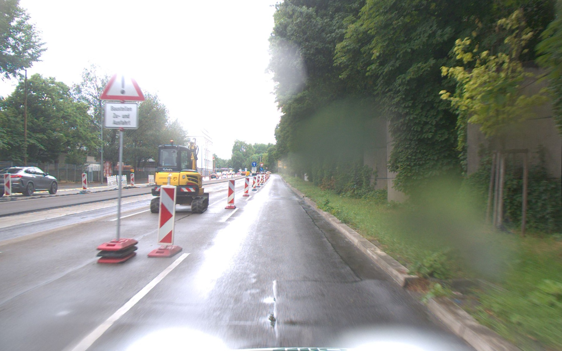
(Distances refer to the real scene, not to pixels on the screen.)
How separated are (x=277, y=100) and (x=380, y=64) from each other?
1387 inches

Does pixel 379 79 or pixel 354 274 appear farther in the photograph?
pixel 379 79

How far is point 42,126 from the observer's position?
5308cm

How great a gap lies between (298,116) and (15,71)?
28283 mm

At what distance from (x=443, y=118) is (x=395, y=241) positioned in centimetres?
810

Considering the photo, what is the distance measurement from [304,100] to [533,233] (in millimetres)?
40768

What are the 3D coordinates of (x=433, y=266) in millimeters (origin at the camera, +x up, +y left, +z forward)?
(-1259, -2086, 6671)

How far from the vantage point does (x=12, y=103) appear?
54.2 meters

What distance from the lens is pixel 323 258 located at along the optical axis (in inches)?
345

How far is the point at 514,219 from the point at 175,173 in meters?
11.7

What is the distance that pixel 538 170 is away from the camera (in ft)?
40.8

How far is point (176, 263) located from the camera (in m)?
8.07

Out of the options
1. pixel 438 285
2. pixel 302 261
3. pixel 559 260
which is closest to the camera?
pixel 438 285

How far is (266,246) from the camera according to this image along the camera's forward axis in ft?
33.5

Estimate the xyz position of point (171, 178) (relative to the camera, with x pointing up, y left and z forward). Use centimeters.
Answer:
(-21, 436, 1811)

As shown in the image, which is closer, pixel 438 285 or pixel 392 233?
pixel 438 285

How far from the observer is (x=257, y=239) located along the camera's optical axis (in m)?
11.1

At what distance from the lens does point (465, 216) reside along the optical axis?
13379mm

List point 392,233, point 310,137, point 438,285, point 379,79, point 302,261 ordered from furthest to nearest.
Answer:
point 310,137 → point 379,79 → point 392,233 → point 302,261 → point 438,285

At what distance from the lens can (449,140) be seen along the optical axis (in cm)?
1605

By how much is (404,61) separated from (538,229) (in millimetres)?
7907

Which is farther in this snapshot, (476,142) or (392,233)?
(476,142)

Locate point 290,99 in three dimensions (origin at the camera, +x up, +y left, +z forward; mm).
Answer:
(7653, -507, 51763)
